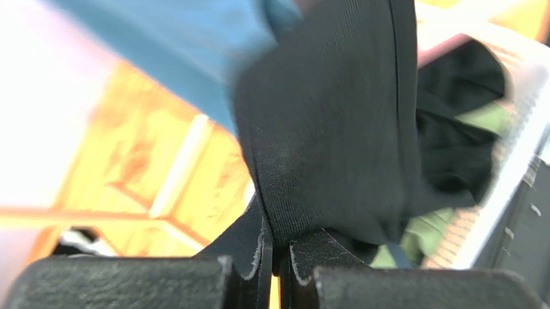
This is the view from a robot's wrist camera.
(1) Work out how far the spot at (171,142) is from the camera's viewpoint. Measure in centimetres. Round it. Format: JSON
Solution: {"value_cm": 66}
(2) Work out how far the spot at (430,172) is from the camera's viewpoint. Measure in centimetres. Round it. Format: JSON
Solution: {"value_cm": 41}
(3) Work out how far the spot at (56,5) is from the camera's viewpoint. Measure in centimetres. Round it. Format: JSON
Solution: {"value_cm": 41}
(4) Work out how far the spot at (27,38) is from the camera's viewpoint. Measure in centimetres. Round it. Format: JSON
Solution: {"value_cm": 57}
(5) Work out how far the spot at (479,289) is from the camera's viewpoint. Measure in centimetres. Round it. Format: JSON
Solution: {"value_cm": 3}
(6) Work out how far the spot at (167,103) is from the camera's viewpoint. Measure in centimetres. Round it. Format: JSON
Solution: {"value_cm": 68}
(7) What is the distance between the camera and the spot at (433,92)? Measure in centimetres. Round it. Format: JSON
Solution: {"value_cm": 44}
(8) Please estimate how far the spot at (27,38) lies from the spot at (479,289). Measure in centimetres. Round it. Format: JSON
Solution: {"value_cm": 71}
